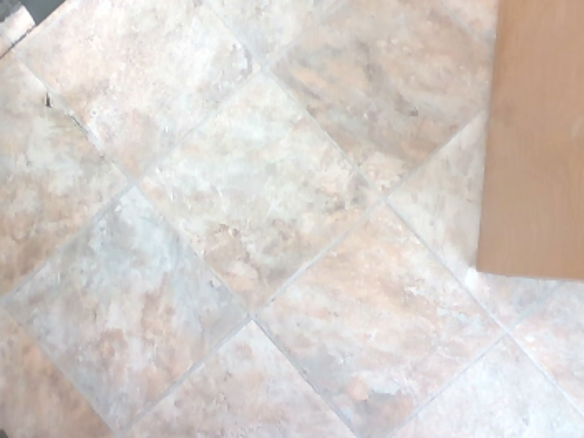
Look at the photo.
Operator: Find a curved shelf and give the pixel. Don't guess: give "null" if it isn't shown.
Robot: null
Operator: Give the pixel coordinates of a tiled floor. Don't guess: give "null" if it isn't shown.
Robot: [204, 277]
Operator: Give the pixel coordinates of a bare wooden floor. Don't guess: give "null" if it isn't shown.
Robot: null
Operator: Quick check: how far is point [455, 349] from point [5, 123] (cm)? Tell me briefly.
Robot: Just about 56.2 centimetres.
